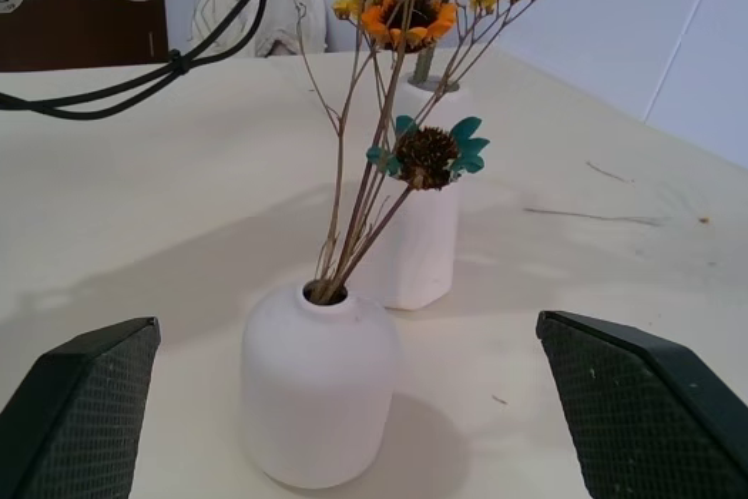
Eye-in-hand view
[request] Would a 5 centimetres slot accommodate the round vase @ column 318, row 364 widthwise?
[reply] no
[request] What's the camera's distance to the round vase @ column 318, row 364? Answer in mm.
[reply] About 226 millimetres from the camera.
